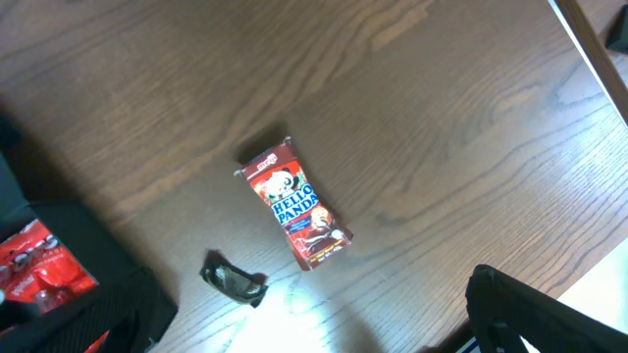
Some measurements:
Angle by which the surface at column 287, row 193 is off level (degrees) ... 18 degrees
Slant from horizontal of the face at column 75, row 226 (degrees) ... 89 degrees
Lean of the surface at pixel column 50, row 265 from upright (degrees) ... 71 degrees
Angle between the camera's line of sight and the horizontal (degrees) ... 81 degrees
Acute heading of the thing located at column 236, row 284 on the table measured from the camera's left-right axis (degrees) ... 29 degrees
